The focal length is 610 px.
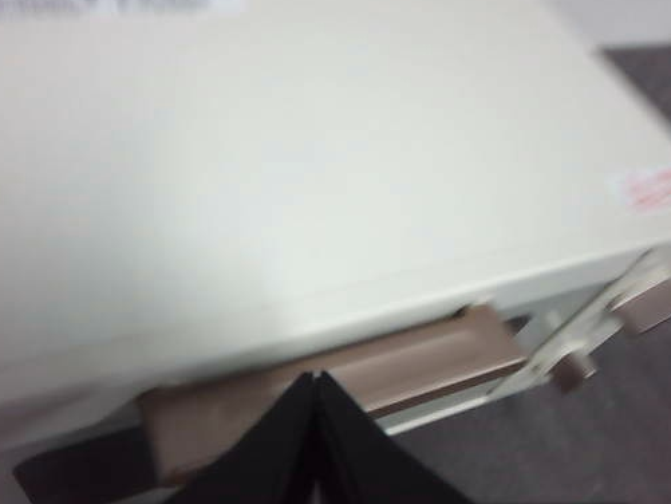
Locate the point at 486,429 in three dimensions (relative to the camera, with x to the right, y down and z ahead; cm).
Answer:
(10.4, 12.2, 42.0)

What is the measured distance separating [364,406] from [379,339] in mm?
26

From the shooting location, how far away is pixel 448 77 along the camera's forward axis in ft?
0.972

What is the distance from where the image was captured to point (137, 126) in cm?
23.3

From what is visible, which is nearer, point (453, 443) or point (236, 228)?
point (236, 228)

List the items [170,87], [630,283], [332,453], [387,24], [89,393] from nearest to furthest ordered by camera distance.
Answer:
[332,453], [89,393], [170,87], [630,283], [387,24]

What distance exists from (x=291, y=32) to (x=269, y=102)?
0.055m

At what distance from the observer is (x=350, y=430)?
101mm

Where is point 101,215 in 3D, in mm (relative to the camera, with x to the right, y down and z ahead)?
(-79, -12, 203)

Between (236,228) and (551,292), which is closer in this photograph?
(236,228)

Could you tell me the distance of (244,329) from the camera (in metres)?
0.188

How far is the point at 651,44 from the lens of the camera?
81.6cm

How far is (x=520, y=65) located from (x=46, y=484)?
0.286m

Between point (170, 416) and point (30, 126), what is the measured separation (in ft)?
0.396

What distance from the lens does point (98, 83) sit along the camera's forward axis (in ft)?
0.797

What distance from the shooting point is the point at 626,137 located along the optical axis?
0.973ft

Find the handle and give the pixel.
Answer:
(338,382)

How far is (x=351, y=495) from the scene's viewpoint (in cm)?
8.2
